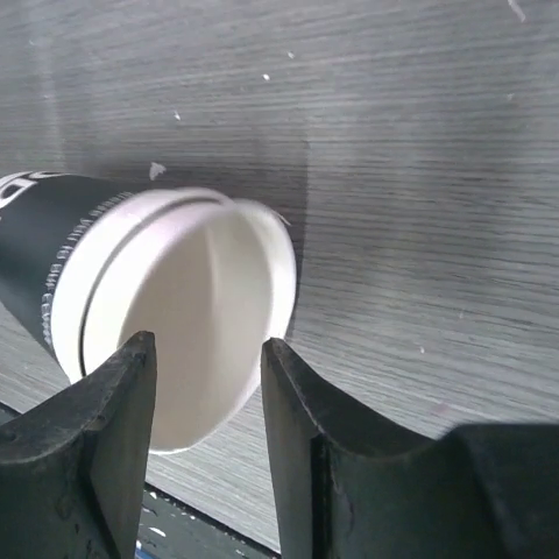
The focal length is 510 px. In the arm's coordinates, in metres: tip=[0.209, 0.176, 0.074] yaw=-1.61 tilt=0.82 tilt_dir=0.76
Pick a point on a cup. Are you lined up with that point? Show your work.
Cup: pixel (108, 261)
Spot straight below the gripper: (291, 299)
Gap right in the picture ≈ -0.027 m
Gap up in the picture ≈ 0.025 m
Picture right, in the arm's axes = (cos(yaw), sin(yaw)) = (cos(-1.61), sin(-1.61)) = (-0.039, -0.999)
Picture up, in the arm's axes = (-sin(yaw), cos(yaw)) = (0.999, -0.039)
Move = gap right × picture right + gap up × picture up = -0.027 × (-0.039, -0.999) + 0.025 × (0.999, -0.039) = (0.026, 0.026) m
Target = tip + move = (0.209, 0.176) + (0.026, 0.026) = (0.235, 0.202) m
Length of the move = √(0.026² + 0.026²) = 0.037 m
Lined up (within 0.02 m)? 0.037 ≥ 0.02, so no
